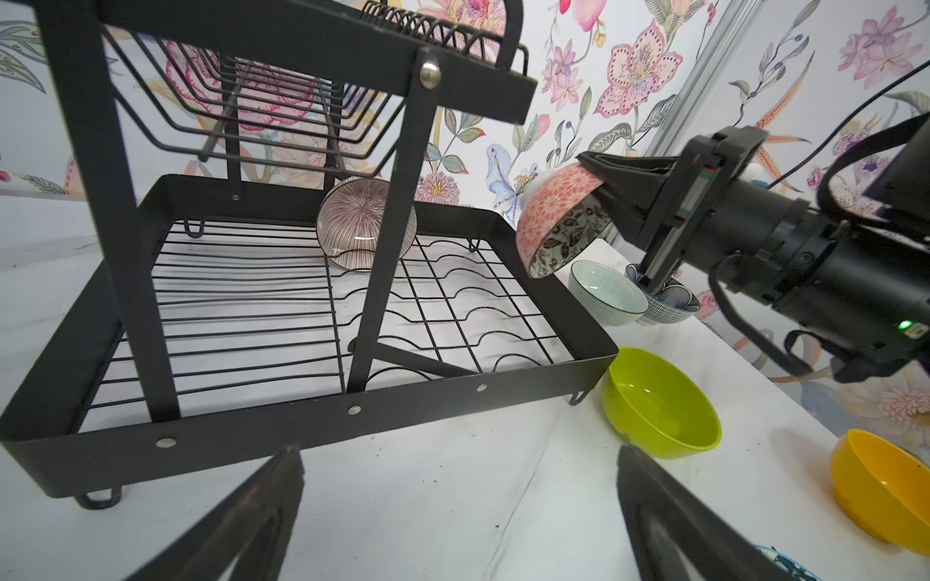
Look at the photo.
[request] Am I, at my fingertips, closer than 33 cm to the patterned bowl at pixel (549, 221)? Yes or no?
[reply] yes
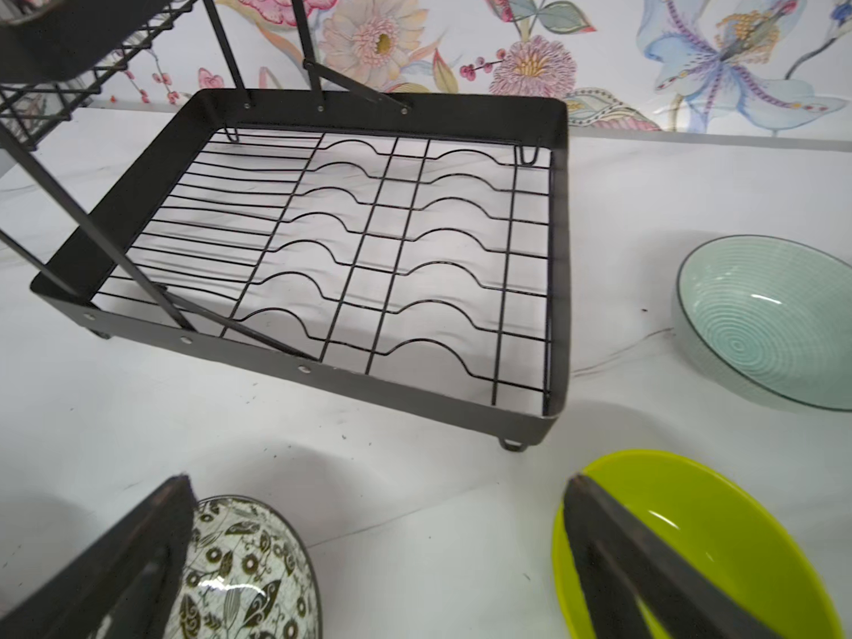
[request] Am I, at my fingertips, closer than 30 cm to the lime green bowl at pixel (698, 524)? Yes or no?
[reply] yes
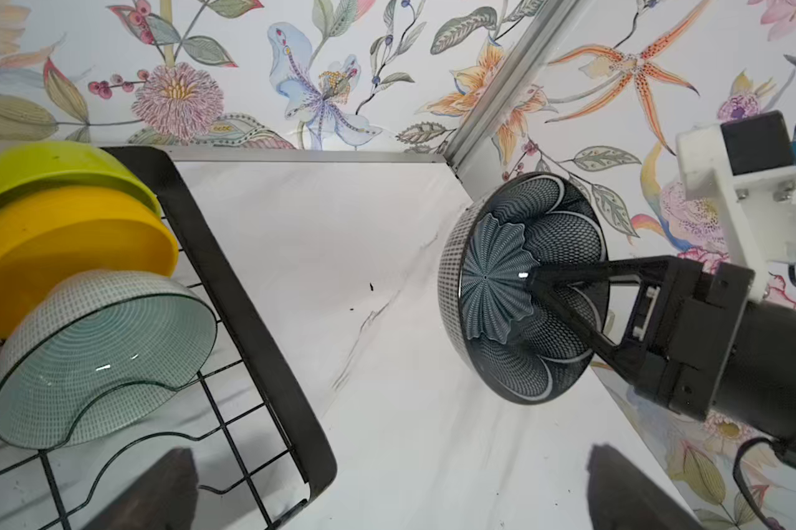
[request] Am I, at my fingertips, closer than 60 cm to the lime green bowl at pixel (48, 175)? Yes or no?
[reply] yes
